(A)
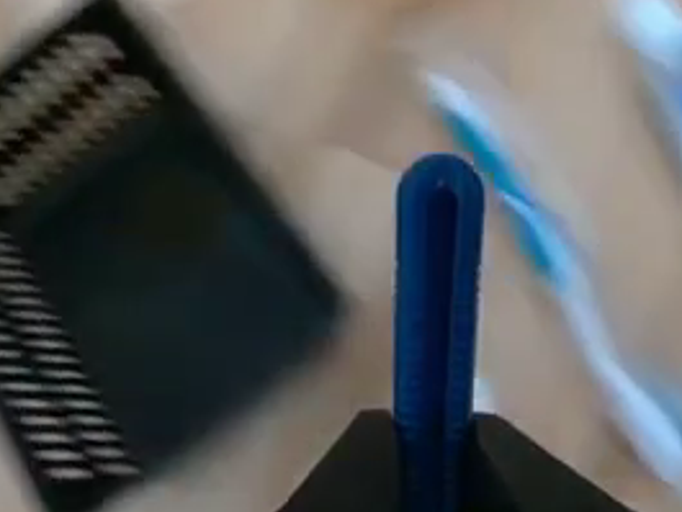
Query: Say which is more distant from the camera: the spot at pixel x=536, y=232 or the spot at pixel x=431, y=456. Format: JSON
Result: {"result": "spot at pixel x=536, y=232"}
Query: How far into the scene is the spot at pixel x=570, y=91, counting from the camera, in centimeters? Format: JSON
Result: {"result_cm": 29.5}
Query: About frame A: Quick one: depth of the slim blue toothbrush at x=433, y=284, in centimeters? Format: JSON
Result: {"result_cm": 9.2}
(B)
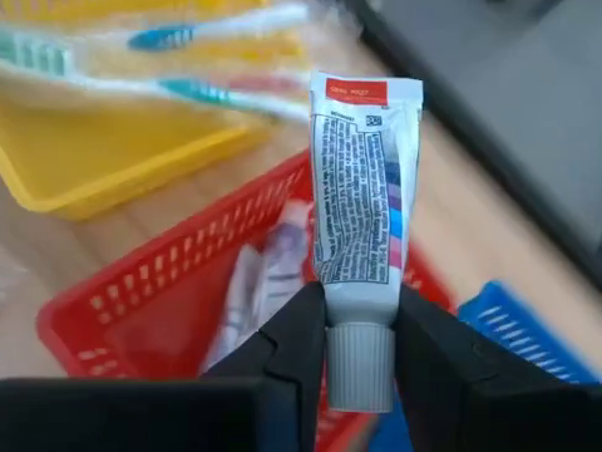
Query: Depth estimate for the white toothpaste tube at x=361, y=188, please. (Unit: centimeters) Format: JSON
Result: {"result_cm": 10.0}
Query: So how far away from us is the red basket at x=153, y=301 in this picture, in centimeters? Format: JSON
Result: {"result_cm": 20.6}
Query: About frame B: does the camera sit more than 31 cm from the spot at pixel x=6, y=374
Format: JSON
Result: {"result": false}
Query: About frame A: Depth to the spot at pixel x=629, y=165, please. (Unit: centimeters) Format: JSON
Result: {"result_cm": 28.1}
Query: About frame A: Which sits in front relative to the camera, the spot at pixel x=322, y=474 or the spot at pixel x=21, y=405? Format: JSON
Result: {"result": "spot at pixel x=322, y=474"}
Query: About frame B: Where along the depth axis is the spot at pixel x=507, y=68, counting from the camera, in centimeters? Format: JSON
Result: {"result_cm": 176.9}
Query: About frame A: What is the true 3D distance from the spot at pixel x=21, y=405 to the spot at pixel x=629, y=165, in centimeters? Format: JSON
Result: {"result_cm": 21.5}
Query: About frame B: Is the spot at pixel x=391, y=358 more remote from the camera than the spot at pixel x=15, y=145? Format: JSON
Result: {"result": false}
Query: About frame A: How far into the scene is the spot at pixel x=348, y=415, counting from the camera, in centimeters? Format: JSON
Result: {"result_cm": 28.2}
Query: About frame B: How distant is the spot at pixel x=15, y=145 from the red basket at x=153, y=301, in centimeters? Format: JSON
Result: {"result_cm": 10.4}
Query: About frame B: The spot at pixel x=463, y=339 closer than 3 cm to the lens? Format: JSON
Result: {"result": false}
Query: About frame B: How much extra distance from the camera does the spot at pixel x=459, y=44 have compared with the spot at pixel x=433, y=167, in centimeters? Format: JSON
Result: {"result_cm": 139.1}
